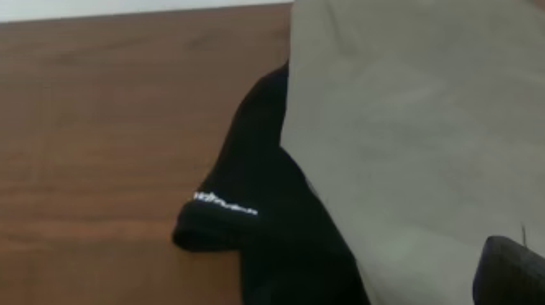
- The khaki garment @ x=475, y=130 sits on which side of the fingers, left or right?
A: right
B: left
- A
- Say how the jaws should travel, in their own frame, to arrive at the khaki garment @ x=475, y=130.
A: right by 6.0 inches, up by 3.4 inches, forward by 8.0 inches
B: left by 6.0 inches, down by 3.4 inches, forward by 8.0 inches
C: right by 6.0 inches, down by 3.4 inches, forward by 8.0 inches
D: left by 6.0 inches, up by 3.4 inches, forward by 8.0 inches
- C
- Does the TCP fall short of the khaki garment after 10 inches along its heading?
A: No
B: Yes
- A
